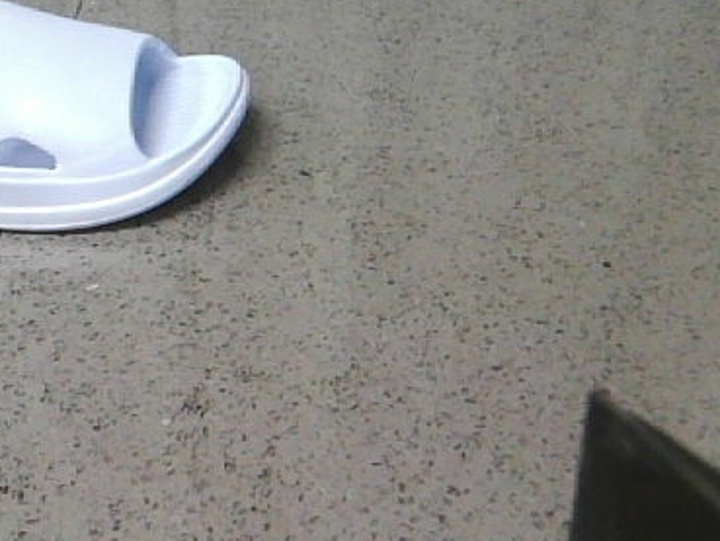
[INFO] gripper lateral delta to the slipper near column 38, row 122: left 86 millimetres
[INFO] tool tip to the slipper near column 38, row 122 along axis: 266 millimetres
